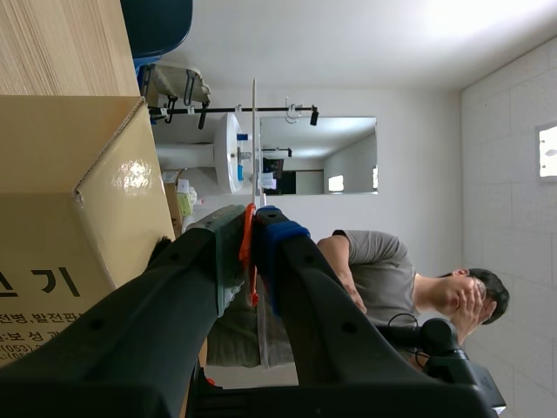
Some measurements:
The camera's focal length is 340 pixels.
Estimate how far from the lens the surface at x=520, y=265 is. Approximately 205.0 centimetres.
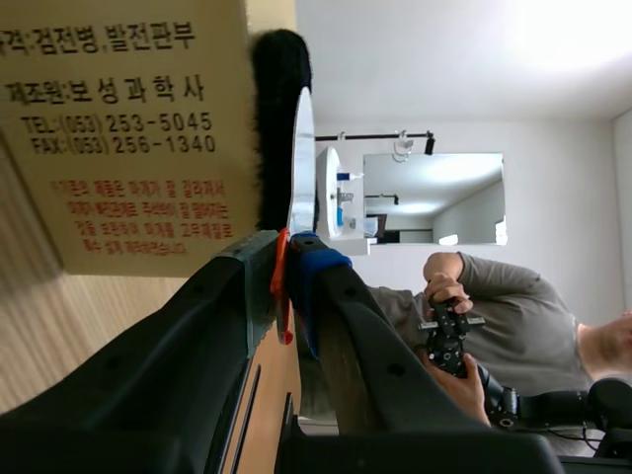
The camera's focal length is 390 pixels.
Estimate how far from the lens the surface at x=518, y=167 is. Approximately 239.1 centimetres.
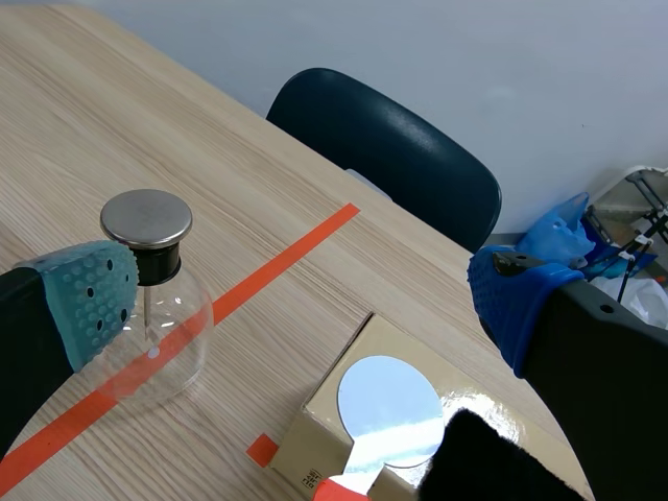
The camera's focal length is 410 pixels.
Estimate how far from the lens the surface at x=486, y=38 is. Approximately 112.3 centimetres.
